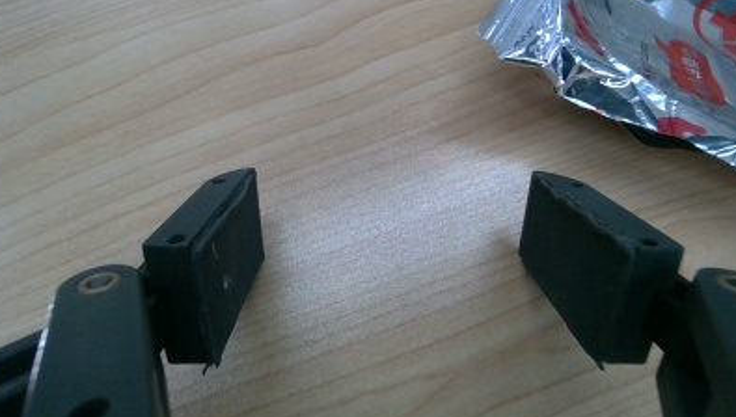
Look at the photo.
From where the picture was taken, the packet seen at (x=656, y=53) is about 12.3 cm away.
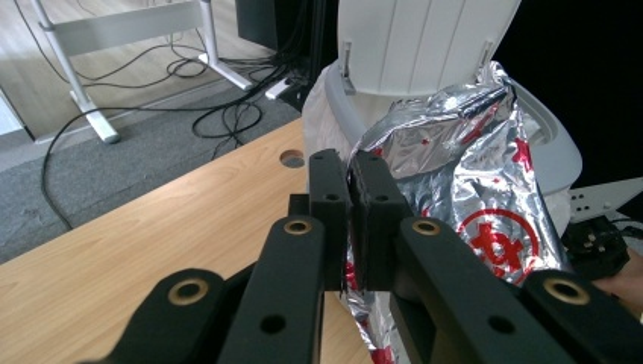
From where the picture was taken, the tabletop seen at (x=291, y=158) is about 58.7 cm away.
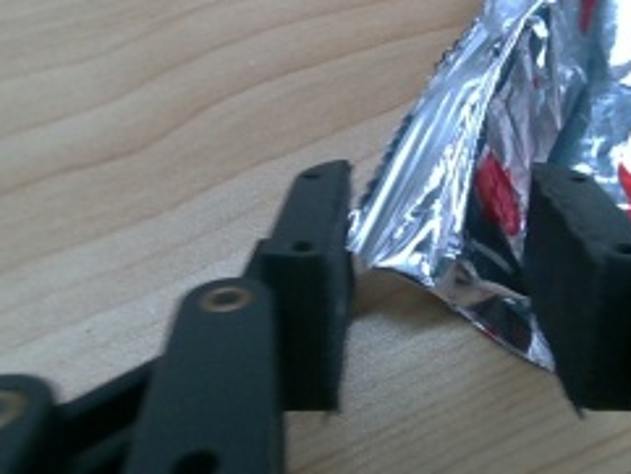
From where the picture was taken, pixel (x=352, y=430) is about 10.3 cm away.
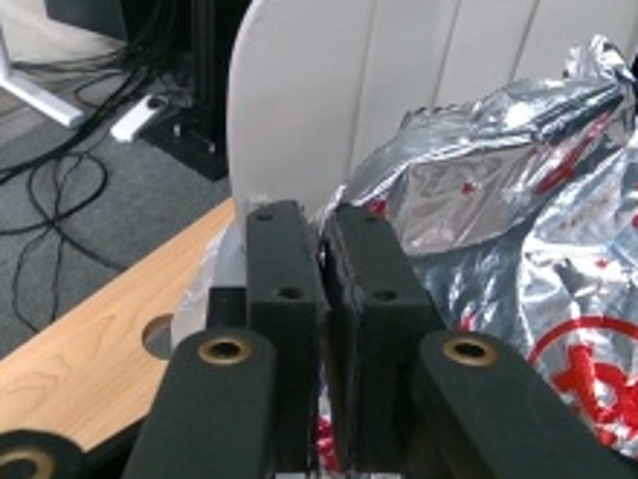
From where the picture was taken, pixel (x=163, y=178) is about 161.7 cm away.
